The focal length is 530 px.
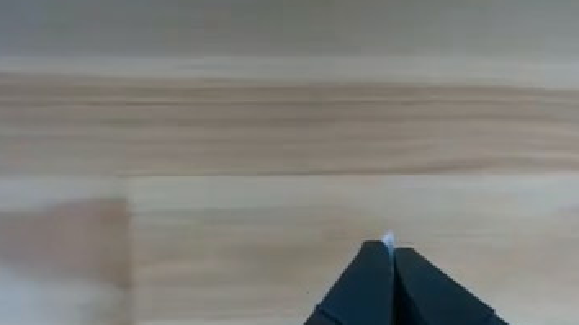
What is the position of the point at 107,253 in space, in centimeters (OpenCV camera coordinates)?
(-4.5, 2.3, 13.5)

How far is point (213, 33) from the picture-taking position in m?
0.13

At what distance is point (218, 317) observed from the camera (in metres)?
0.14

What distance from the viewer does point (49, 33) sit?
134mm

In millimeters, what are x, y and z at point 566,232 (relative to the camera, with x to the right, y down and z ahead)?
(74, 19, 135)

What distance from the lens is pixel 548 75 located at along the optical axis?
0.13m

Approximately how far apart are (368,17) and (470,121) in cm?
3.7

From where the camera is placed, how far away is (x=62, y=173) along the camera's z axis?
135mm

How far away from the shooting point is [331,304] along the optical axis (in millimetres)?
77

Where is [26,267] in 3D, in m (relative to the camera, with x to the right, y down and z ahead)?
(-0.064, 0.026, 0.136)

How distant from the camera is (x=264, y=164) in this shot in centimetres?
13.4

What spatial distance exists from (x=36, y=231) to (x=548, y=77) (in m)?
0.14

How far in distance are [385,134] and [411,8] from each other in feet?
0.11

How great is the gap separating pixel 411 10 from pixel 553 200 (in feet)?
0.20

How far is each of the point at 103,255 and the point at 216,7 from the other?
0.221ft

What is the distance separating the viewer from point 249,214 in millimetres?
135

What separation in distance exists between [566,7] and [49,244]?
0.14m

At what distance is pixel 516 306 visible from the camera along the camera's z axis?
13.5 cm
